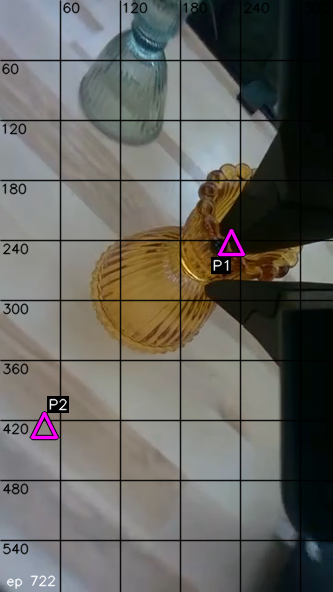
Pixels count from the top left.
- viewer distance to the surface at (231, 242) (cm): 8.5
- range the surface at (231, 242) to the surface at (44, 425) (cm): 15.6
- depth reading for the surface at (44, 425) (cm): 17.3
